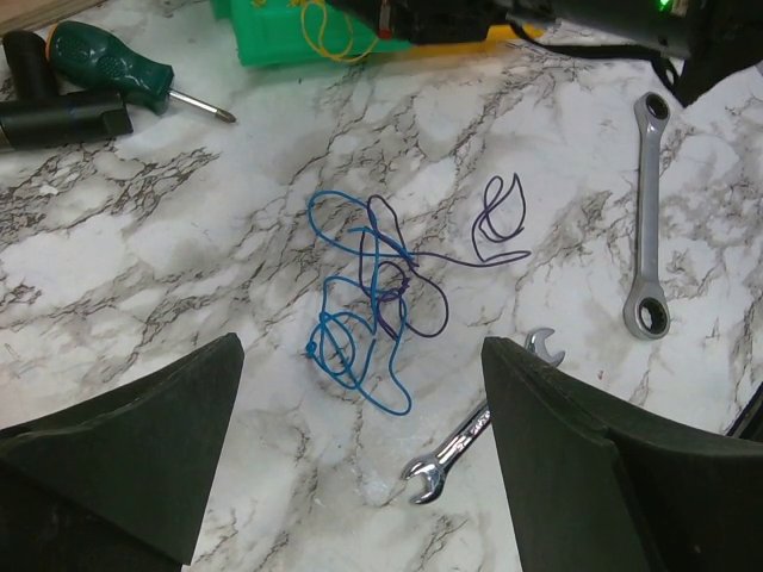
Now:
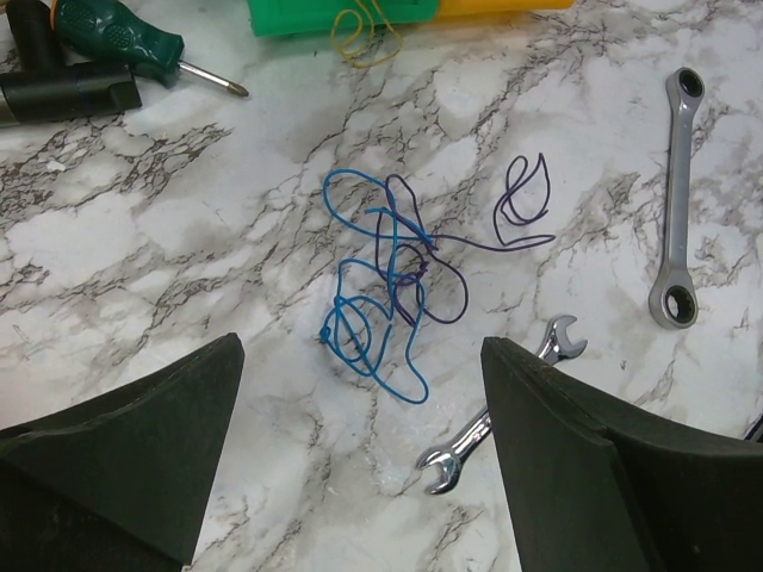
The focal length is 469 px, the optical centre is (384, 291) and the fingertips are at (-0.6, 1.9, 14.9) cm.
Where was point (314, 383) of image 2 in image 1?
[300, 396]
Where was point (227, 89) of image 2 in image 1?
[215, 116]
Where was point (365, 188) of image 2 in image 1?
[348, 208]
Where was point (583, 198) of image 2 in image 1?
[558, 215]
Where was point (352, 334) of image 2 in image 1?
[337, 349]
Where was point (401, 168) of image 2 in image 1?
[382, 189]
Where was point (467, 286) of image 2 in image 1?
[448, 301]
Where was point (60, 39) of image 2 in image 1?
[55, 70]
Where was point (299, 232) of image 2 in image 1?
[285, 251]
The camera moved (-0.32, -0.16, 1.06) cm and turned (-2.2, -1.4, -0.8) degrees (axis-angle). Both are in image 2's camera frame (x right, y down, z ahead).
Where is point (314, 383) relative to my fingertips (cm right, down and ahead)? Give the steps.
Match in image 1: (300, 396)
Lens distortion: small
Corrected for the turn = (300, 396) rotated by (2.2, 1.4, 0.8) degrees = (311, 376)
Shift in y = 376 - 383 = -7 px, too small to triangulate
Depth by eye ≈ 25.9 cm
Right of the camera = (x - centre x) · depth / focal length = (314 - 384) · 25.9 / 469 = -3.9 cm
Down from the camera = (y - centre y) · depth / focal length = (383 - 291) · 25.9 / 469 = 5.1 cm
Offset = (right, down, depth) - fingertips = (-3.9, 5.1, 25.9) - (-0.6, 1.9, 14.9) = (-3.3, 3.2, 11.0) cm
Is that point where the fingertips would close? no
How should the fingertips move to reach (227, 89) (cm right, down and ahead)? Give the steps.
Match in image 1: (215, 116)
Lens distortion: small
Corrected for the turn = (215, 116) rotated by (2.2, 1.4, 0.8) degrees = (228, 94)
Shift in y = 94 - 89 = 5 px, too small to triangulate
Depth by eye ≈ 27.1 cm
Right of the camera ≈ -9.2 cm
Down from the camera ≈ -11.8 cm
Offset = (right, down, depth) - fingertips = (-9.2, -11.8, 27.1) - (-0.6, 1.9, 14.9) = (-8.6, -13.7, 12.2) cm
Is that point where the fingertips would close? no
